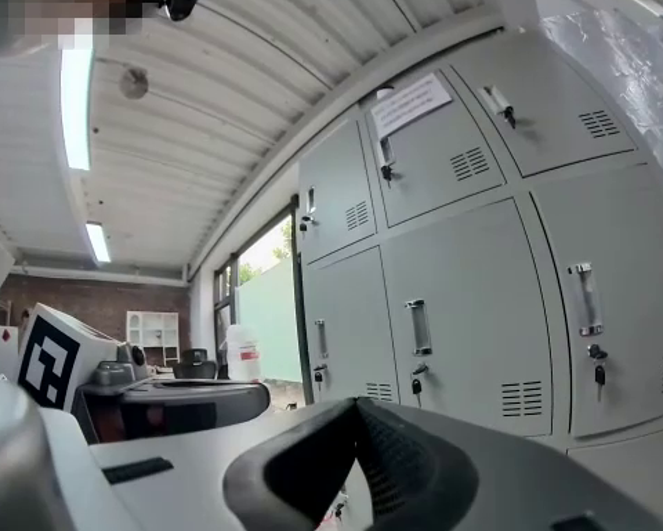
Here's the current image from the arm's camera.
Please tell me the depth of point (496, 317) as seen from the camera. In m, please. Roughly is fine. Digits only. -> 0.27
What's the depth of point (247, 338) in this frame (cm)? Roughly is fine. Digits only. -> 152
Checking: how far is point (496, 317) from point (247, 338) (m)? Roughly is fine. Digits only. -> 1.62
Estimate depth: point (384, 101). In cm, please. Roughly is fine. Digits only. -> 54
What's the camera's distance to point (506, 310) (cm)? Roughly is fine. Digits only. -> 26
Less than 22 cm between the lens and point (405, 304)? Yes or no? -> No
